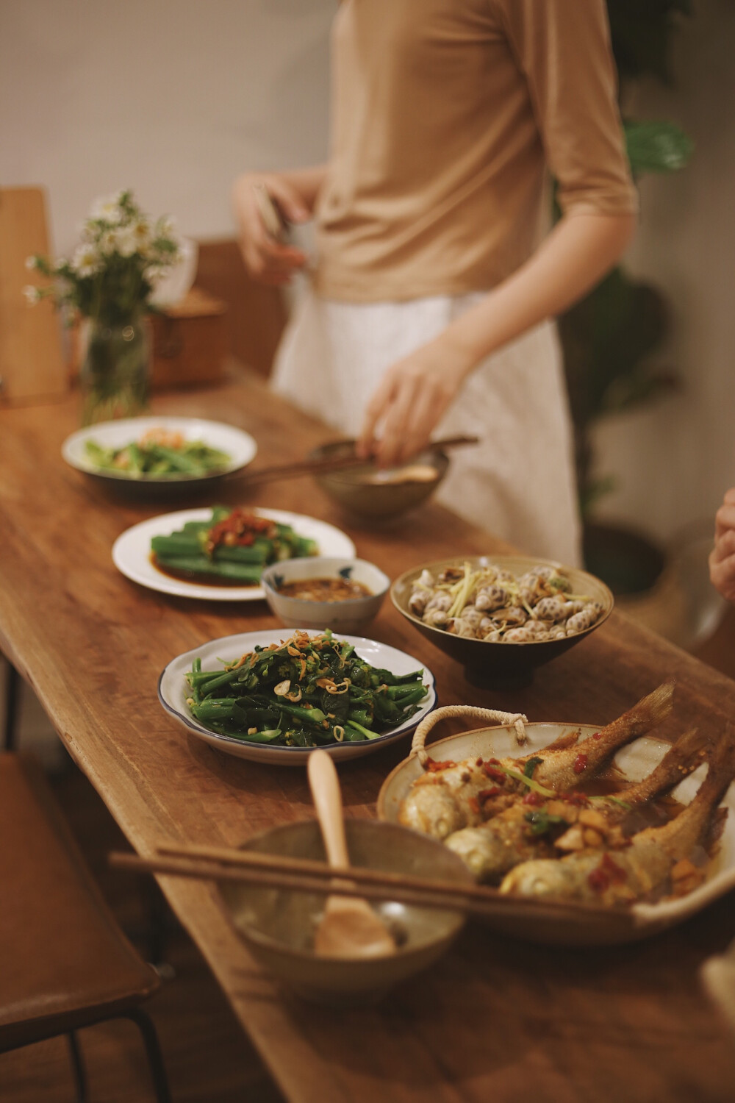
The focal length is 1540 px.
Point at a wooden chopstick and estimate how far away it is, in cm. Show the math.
Pixel: (357, 879)
Edges: (110, 857), (630, 919)
Size in the image = √((630 - 110)² + (919 - 857)²) = 524 px
True size ≈ 26.7 cm
Distance from the camera = focal length · true size / size in the image = 1540 · 26.7 / 524 = 78.5 cm
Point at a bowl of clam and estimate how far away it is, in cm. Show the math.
Pixel: (503, 611)
Edges: (395, 604), (608, 615)
Size in the image = √((608 - 395)² + (615 - 604)²) = 213 px
True size ≈ 14.6 cm
Distance from the camera = focal length · true size / size in the image = 1540 · 14.6 / 213 = 105.6 cm
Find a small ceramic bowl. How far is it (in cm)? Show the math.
Pixel: (302, 912)
Edges: (236, 928), (472, 882)
Size in the image = √((472 - 236)² + (928 - 882)²) = 240 px
True size ≈ 12.4 cm
Distance from the camera = focal length · true size / size in the image = 1540 · 12.4 / 240 = 79.6 cm
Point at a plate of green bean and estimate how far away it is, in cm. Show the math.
Pixel: (295, 695)
Edges: (159, 693), (434, 695)
Size in the image = √((434 - 159)² + (695 - 693)²) = 275 px
True size ≈ 17.3 cm
Distance from the camera = focal length · true size / size in the image = 1540 · 17.3 / 275 = 96.9 cm
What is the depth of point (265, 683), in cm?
97.2
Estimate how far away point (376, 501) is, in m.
1.314
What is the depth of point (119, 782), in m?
0.948
